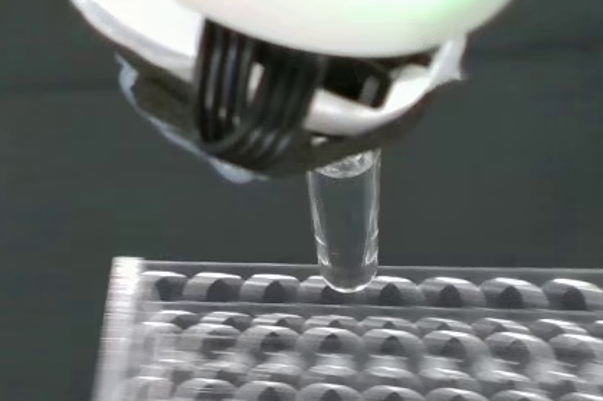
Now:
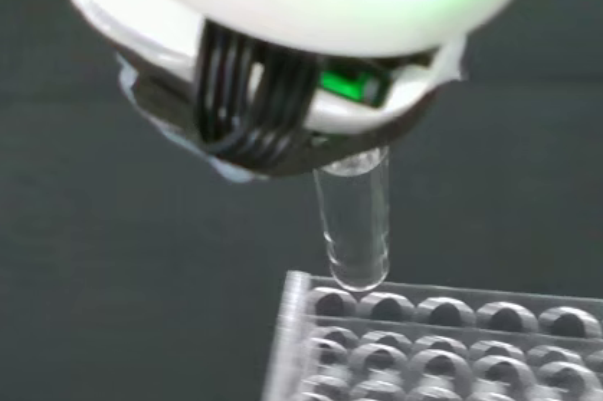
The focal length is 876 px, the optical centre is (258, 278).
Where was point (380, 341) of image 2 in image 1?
[225, 322]
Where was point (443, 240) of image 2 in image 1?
[282, 220]
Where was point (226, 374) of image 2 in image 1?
[71, 367]
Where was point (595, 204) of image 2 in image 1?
[422, 176]
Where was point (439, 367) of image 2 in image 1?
[278, 342]
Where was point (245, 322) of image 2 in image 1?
[89, 314]
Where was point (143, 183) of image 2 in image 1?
out of view
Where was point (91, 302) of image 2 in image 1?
out of view
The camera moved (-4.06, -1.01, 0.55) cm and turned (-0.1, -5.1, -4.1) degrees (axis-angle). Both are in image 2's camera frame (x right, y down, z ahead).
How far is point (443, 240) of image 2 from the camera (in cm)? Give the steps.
In image 1: (282, 220)
Lens distortion: small
Without the rotation = (282, 220) rotated by (0.1, 5.1, 4.1) degrees = (365, 223)
Shift in x = 365 - 443 = -78 px
Pixels from centre = 365 - 258 = 107 px
Depth = (focal length * move right - pixels from centre * move ahead) / shift = (876 * (-4.06) - 107 * 0.55) / (-78) = (-3556.56 - 58.85) / (-78) = -3615.41 / (-78) = 46.4 cm
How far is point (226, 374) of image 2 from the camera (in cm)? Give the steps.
In image 1: (71, 367)
Lens distortion: small
Without the rotation = (71, 367) rotated by (0.1, 5.1, 4.1) degrees = (145, 353)
Shift in x = 145 - 226 = -81 px
Pixels from centre = 145 - 258 = -113 px
Depth = (focal length * move right - pixels from centre * move ahead) / shift = (876 * (-4.06) - (-113) * 0.55) / (-81) = (-3556.56 - (-62.15)) / (-81) = -3494.41 / (-81) = 43.1 cm
